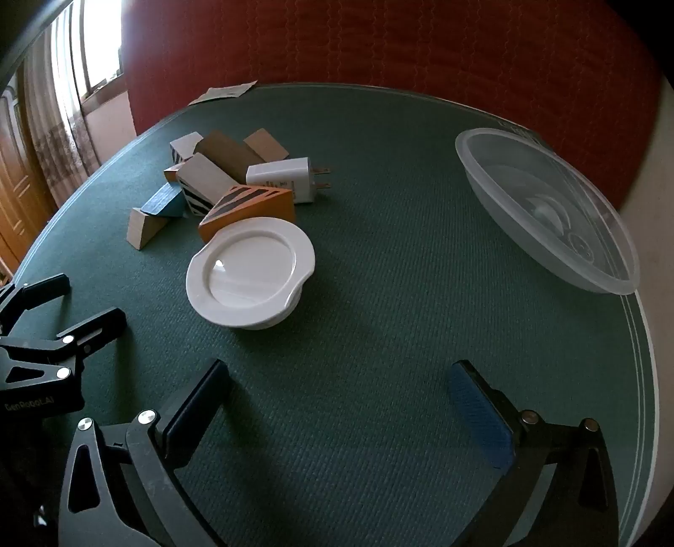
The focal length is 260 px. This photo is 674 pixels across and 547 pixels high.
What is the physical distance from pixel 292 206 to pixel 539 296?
0.521 feet

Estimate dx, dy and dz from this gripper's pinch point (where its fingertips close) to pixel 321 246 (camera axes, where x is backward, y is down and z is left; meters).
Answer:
(-0.015, -0.058, 0.010)

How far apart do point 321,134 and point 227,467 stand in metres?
0.288

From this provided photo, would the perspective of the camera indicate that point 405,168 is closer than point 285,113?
Yes

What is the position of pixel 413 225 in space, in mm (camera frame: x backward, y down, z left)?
(-158, -39, -49)

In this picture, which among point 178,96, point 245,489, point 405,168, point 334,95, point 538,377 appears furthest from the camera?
point 178,96

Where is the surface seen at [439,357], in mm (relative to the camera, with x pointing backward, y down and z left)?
(-107, 32, -46)

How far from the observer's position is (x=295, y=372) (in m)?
0.102

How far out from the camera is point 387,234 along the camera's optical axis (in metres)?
0.152

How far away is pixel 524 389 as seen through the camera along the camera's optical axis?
0.310 ft

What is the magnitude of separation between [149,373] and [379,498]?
116mm

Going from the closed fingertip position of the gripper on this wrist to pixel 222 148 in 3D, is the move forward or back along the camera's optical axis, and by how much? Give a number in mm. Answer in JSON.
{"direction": "forward", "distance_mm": 20}

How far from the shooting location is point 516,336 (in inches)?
4.40

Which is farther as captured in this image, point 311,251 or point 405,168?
point 405,168

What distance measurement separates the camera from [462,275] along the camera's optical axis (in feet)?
0.442

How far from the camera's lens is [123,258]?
0.141 meters

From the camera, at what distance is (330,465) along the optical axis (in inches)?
3.15

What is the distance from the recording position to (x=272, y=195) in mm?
123

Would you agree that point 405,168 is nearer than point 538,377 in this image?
No

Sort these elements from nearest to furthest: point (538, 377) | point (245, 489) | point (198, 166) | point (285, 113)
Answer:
point (245, 489), point (538, 377), point (198, 166), point (285, 113)

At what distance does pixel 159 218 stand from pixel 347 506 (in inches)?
7.88

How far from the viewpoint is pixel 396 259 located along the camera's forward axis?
140 mm

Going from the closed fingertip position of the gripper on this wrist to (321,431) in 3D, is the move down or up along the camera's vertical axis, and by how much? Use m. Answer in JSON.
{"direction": "down", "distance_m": 0.019}

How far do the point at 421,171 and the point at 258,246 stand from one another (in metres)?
0.162

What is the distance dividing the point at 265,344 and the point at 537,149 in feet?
1.072

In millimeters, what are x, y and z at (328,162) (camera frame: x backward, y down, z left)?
(-205, -106, 8)

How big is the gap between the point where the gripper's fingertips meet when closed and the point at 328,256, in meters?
0.054
